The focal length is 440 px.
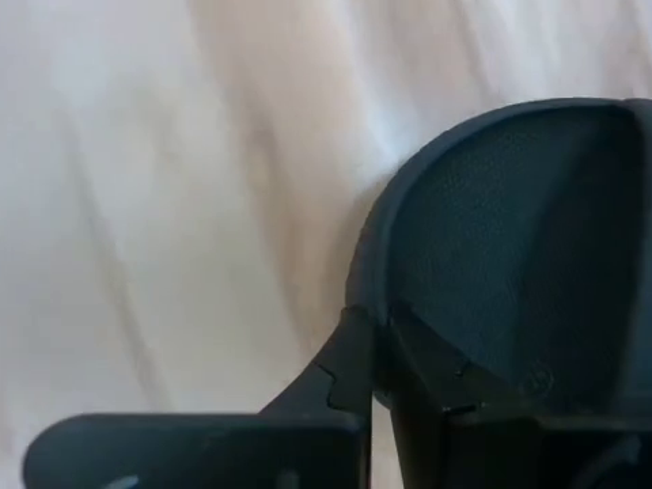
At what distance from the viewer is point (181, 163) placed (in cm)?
12.8

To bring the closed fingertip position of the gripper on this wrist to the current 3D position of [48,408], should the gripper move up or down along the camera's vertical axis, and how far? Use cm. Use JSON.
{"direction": "down", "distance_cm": 2.9}

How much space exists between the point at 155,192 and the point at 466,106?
9.5cm

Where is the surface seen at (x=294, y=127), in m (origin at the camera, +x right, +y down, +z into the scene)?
(-0.009, -0.034, 0.130)

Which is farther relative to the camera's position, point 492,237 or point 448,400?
point 492,237

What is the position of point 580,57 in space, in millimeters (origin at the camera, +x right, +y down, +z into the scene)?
(78, -57, 133)

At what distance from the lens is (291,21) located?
12.9cm

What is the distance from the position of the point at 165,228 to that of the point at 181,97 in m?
0.038

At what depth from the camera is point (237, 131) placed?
129mm

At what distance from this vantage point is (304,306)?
13.1cm

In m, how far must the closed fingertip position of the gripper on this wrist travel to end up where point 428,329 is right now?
0.021

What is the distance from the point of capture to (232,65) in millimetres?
128

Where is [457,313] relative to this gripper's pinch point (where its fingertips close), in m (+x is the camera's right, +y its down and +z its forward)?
(0.026, 0.001, 0.019)

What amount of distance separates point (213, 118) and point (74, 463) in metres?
0.107

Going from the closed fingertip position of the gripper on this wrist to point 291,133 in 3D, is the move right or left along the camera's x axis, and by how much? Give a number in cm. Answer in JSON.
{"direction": "left", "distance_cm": 2.3}

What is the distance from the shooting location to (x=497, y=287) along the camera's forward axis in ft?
0.426

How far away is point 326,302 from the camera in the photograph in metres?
0.131

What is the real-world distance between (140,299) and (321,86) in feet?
0.268

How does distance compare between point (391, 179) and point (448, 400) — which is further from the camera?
point (391, 179)

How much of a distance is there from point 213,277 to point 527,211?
95mm

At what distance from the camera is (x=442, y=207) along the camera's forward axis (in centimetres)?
12.8

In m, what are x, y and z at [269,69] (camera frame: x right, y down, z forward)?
(-0.016, -0.051, 0.129)

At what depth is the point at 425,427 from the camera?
0.068m

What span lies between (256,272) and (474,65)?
0.296ft
